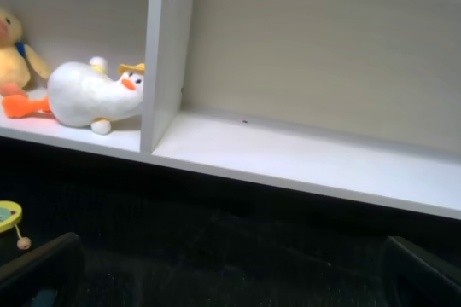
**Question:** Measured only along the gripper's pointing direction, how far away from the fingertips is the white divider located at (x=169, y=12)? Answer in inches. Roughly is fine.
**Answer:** 10 inches.

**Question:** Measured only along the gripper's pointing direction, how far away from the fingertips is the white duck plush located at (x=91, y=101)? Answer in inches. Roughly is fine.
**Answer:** 9 inches.

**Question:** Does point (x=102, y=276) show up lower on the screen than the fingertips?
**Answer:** Yes.

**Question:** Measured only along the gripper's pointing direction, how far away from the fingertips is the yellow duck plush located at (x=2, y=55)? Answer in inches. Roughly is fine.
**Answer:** 13 inches.

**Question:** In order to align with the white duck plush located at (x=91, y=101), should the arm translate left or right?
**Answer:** Left.

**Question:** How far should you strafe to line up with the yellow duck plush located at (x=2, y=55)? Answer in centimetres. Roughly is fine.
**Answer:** 30 centimetres left.

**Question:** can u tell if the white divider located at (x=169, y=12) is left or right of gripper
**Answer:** Left.

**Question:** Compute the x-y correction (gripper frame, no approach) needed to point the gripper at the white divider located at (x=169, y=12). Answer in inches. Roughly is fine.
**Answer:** 2 inches left / 3 inches up.

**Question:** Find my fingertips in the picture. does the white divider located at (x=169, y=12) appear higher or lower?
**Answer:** Higher.

